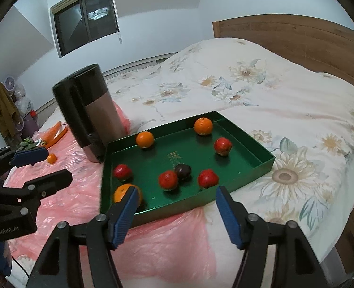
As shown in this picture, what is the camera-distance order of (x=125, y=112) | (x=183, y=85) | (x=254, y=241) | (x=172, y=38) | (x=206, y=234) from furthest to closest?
(x=172, y=38)
(x=183, y=85)
(x=125, y=112)
(x=206, y=234)
(x=254, y=241)

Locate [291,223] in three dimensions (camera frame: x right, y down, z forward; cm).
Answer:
(7.1, 4.8, 5.8)

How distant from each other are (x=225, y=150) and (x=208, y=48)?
81.8 centimetres

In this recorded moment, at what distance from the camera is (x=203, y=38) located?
1.75 metres

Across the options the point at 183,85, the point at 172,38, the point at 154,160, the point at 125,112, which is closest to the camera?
the point at 154,160

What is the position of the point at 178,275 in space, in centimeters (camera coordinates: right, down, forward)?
(0.2, 14.8, 11.4)

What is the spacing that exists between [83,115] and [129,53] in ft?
6.09

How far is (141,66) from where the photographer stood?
5.949ft

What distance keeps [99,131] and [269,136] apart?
400 millimetres

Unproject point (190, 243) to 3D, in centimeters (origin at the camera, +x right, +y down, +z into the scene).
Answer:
(1.7, 12.6, 15.2)

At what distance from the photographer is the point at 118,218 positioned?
7.4 centimetres

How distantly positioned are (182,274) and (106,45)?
2.21 m

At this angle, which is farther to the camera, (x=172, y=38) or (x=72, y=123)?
(x=172, y=38)

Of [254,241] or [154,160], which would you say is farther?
[154,160]

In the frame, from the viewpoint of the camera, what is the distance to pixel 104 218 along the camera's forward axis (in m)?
0.07

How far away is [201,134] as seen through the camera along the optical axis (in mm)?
341

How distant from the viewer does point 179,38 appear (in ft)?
5.54

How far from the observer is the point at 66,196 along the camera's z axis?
0.786 ft

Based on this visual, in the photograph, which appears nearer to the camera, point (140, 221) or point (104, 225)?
point (104, 225)

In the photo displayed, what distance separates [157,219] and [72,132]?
8.86 inches

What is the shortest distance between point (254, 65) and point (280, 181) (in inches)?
23.02

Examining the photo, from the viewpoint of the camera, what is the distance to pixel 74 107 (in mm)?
214

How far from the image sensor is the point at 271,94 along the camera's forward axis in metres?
0.43
